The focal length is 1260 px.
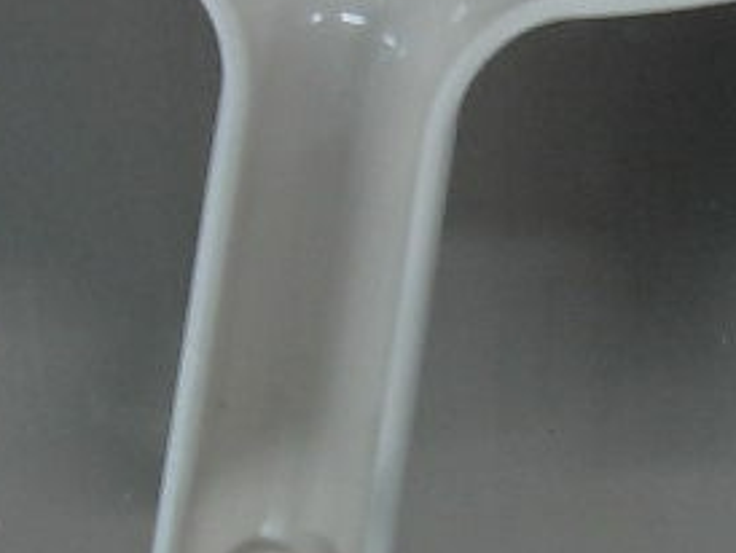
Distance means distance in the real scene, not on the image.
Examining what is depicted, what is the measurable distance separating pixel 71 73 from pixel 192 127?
0.075ft

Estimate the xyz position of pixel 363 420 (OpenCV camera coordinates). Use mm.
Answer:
(-1, 22, 194)

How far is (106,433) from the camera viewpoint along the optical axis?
0.248 m

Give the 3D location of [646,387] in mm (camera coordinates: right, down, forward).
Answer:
(54, 22, 241)

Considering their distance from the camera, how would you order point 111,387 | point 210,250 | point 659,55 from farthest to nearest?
1. point 111,387
2. point 659,55
3. point 210,250

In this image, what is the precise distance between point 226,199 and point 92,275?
0.068 meters

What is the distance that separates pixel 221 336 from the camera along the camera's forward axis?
183mm

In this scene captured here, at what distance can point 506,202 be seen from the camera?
0.232 meters

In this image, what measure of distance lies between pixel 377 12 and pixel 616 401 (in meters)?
0.095

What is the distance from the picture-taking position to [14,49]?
22.9cm

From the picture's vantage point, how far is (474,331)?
0.784 ft

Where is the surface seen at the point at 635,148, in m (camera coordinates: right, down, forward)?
(0.049, -0.023, 0.228)

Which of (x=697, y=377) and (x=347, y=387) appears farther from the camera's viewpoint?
(x=697, y=377)

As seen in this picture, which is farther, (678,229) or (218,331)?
(678,229)

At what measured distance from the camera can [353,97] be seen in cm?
19.0

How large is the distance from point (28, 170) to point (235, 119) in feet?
0.230

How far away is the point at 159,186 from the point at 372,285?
57 millimetres

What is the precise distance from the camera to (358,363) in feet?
0.639

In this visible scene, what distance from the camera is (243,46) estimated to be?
0.178 metres

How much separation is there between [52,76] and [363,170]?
69 millimetres

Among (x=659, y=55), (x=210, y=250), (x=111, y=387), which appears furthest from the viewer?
(x=111, y=387)

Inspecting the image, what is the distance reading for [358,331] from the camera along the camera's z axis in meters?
0.195

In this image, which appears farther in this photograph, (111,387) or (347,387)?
(111,387)
